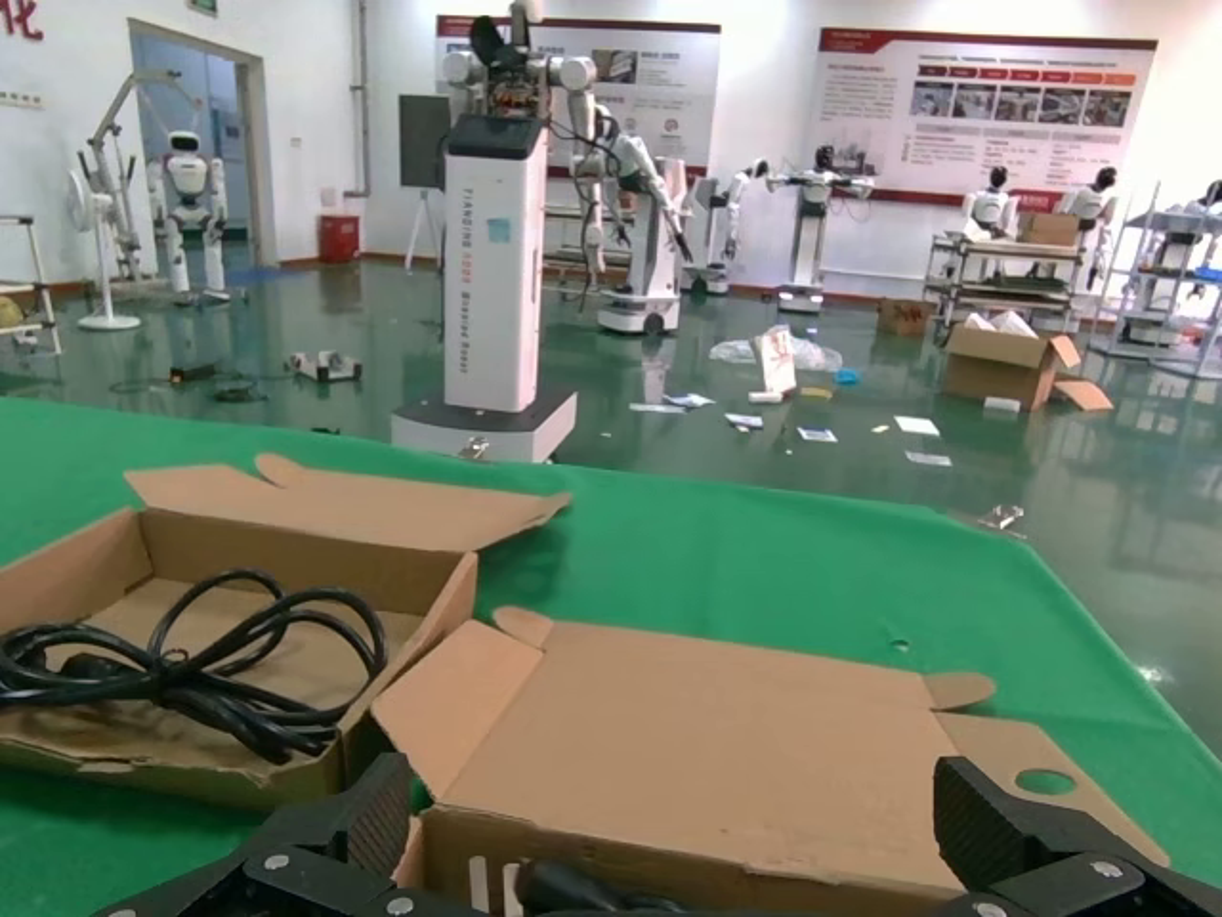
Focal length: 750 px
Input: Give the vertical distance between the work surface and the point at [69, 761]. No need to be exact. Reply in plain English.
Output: Measured up from the work surface, the point at [69, 761] is at 4 centimeters.
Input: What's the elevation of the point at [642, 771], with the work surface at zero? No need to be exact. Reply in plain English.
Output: Measured up from the work surface, the point at [642, 771] is at 5 centimeters.
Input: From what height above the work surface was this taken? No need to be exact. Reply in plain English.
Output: The lens's height over the work surface is 29 centimeters.
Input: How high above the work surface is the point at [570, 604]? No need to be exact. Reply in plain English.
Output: Relative to the work surface, the height of the point at [570, 604] is 0 centimeters.
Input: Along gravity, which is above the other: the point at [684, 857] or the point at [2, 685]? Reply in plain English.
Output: Of the point at [684, 857] and the point at [2, 685], the point at [684, 857] is higher.
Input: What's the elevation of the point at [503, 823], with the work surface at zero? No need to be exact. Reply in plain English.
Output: The point at [503, 823] is 6 centimeters above the work surface.
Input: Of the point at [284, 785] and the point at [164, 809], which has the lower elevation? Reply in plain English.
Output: Of the point at [284, 785] and the point at [164, 809], the point at [164, 809] is lower.
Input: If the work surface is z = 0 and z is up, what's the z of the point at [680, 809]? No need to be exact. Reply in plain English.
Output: The point at [680, 809] is 5 centimeters above the work surface.
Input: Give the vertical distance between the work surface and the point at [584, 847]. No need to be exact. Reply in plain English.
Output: Measured up from the work surface, the point at [584, 847] is at 5 centimeters.
